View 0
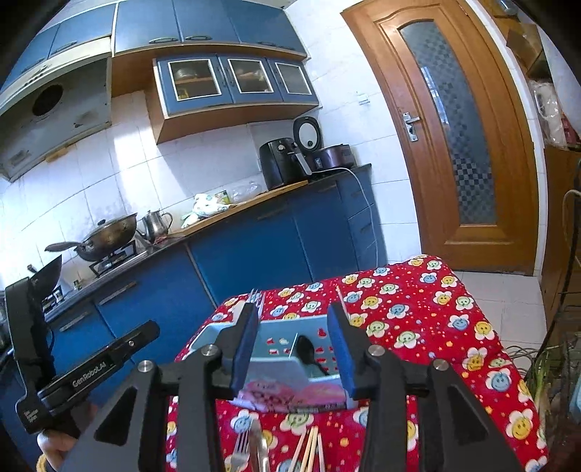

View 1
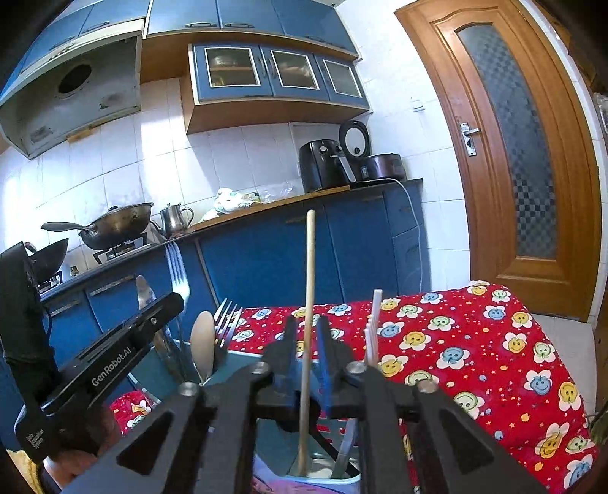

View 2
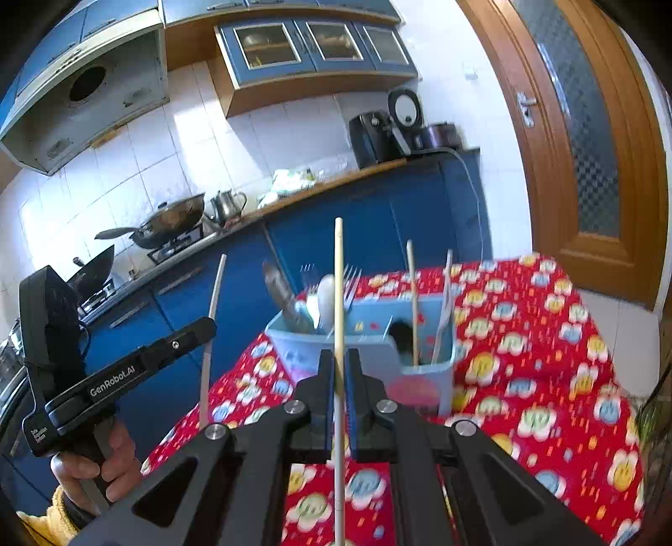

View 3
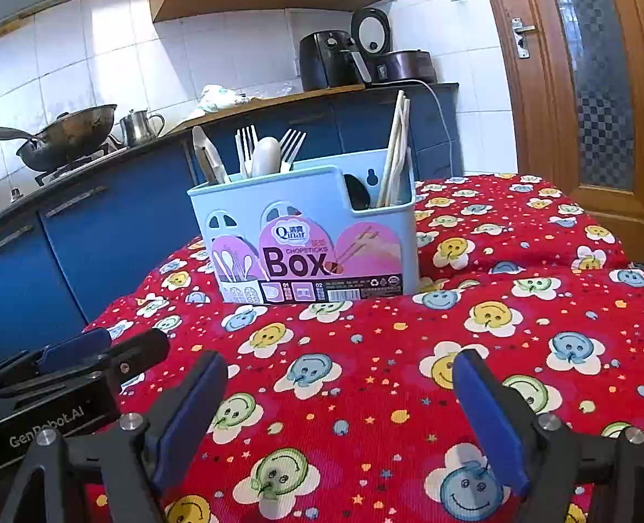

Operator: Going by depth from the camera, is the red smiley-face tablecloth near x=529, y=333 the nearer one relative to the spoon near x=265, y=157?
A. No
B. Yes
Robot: B
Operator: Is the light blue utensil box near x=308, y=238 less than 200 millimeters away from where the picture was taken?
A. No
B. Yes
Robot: A
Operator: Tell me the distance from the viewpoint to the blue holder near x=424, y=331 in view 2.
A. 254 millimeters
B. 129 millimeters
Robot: A
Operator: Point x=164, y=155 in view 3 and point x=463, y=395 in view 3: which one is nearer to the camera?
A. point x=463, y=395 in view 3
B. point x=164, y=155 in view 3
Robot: A
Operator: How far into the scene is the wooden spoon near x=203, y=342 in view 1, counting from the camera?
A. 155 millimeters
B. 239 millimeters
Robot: A
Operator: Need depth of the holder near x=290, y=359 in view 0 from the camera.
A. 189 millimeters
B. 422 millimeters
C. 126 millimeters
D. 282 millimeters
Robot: A
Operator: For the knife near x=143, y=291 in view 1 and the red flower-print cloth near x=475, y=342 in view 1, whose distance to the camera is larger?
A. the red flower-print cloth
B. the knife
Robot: A
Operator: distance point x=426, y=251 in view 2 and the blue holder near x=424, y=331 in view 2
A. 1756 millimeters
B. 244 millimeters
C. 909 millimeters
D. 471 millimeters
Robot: C
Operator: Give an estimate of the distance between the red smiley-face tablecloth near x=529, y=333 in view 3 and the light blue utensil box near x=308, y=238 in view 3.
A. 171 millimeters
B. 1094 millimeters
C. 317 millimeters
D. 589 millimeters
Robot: A
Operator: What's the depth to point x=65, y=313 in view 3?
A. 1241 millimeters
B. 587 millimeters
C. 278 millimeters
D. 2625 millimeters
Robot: B
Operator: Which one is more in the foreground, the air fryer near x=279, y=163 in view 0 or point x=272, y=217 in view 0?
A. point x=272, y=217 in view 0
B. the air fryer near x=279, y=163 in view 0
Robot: A
